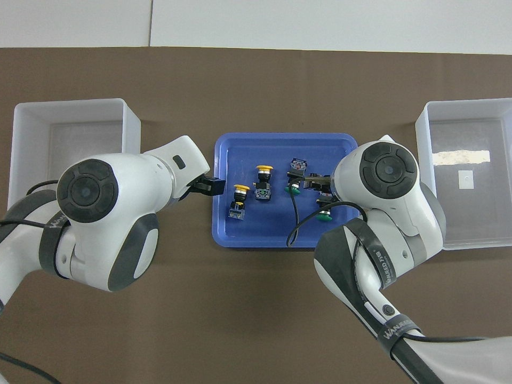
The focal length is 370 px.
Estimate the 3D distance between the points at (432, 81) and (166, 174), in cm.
70.9
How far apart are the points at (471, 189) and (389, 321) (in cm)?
58.8
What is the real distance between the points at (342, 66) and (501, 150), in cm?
44.4
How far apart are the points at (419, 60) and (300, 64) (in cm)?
30.4
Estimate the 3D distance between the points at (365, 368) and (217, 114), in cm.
69.0
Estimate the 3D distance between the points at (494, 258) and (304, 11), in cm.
77.5
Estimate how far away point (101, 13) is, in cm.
94.3
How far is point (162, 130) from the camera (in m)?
0.894
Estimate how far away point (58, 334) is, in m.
0.817
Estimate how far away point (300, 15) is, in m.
0.948
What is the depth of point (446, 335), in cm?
84.2
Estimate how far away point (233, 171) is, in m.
0.887
